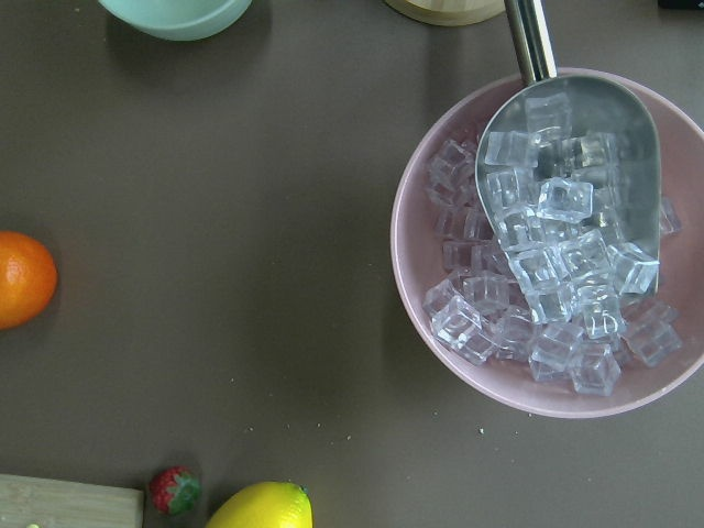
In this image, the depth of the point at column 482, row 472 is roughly 37.5 centimeters.
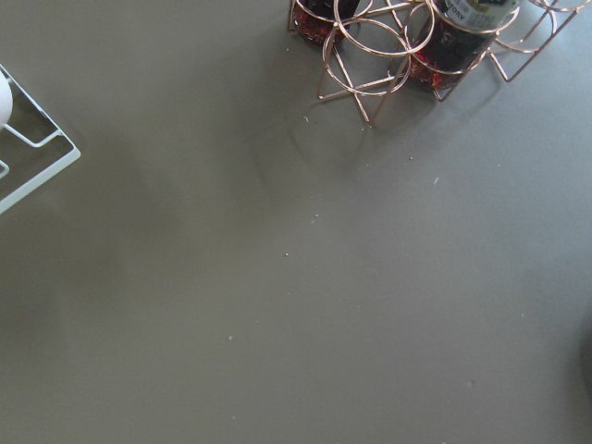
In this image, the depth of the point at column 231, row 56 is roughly 46.0 centimeters.
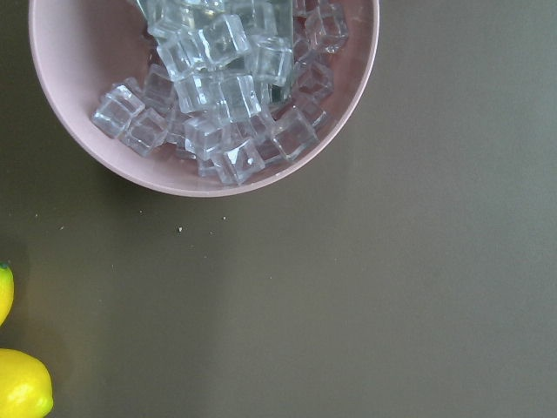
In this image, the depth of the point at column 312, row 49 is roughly 27.3 centimeters.
